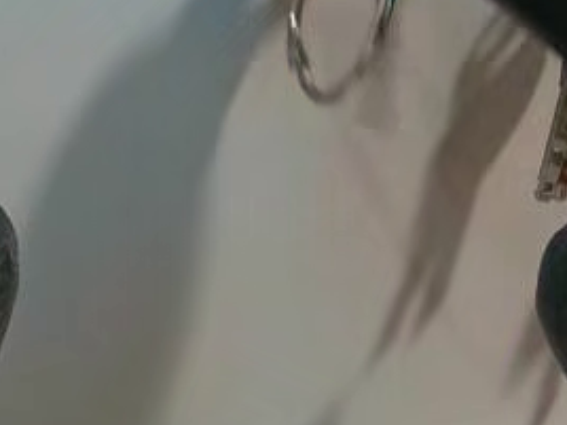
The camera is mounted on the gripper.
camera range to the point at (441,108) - 8.9 inches
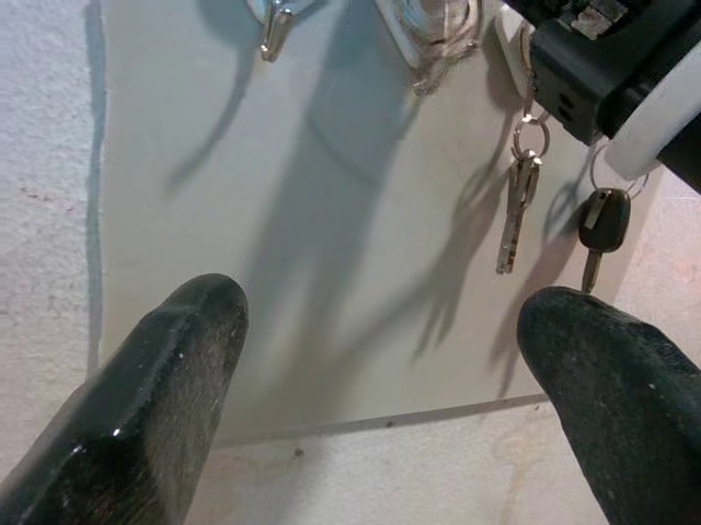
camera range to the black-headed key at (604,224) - 9.4 inches
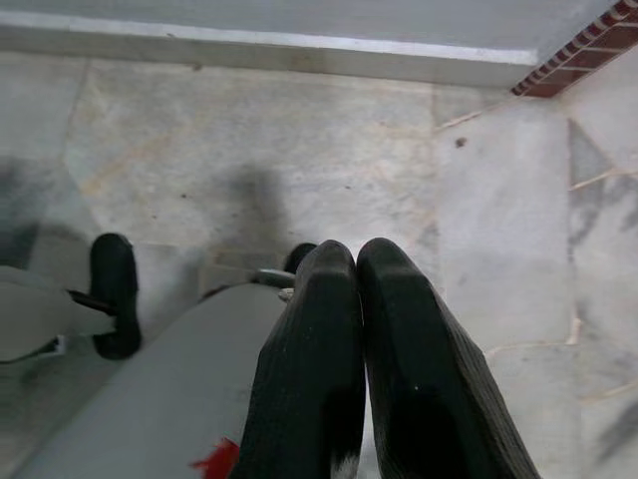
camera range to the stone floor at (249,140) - 26.0 inches
